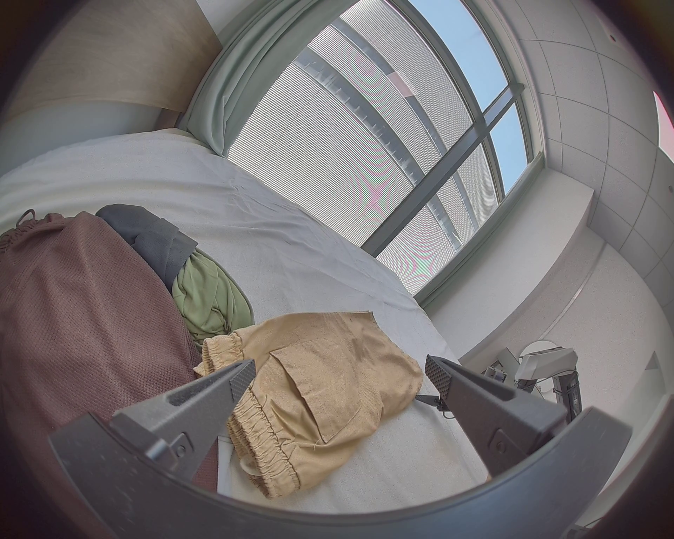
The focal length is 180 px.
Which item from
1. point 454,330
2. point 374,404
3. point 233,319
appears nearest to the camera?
point 233,319

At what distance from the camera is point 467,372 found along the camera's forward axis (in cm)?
6.1

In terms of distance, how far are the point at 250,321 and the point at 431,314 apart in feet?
7.335

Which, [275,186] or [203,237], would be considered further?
[275,186]

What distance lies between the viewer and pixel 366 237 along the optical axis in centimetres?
156.8

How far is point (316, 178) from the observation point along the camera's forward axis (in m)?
1.113

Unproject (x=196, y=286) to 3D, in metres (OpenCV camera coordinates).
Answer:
(-0.166, 0.019, 0.181)

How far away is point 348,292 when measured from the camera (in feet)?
1.934

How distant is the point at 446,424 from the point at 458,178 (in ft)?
5.898

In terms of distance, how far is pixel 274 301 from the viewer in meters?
0.316

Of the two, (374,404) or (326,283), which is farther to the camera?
(326,283)

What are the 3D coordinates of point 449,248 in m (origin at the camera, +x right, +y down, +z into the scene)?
(1.269, -0.246, 1.834)

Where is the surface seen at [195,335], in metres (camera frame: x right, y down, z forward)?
(-0.158, 0.073, 0.163)

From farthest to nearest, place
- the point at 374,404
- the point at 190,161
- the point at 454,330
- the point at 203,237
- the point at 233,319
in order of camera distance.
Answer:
the point at 454,330 > the point at 190,161 > the point at 203,237 > the point at 374,404 > the point at 233,319

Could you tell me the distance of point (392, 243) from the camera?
156.3 centimetres

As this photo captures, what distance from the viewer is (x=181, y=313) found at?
156mm

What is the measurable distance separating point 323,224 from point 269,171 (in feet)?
1.558

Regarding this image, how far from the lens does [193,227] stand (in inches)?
10.87

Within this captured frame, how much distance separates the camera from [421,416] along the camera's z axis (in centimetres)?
32.8

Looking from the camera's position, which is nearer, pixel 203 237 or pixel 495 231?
pixel 203 237

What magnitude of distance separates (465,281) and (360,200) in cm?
155.6

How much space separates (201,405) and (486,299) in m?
2.295

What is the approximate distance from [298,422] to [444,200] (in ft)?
5.997
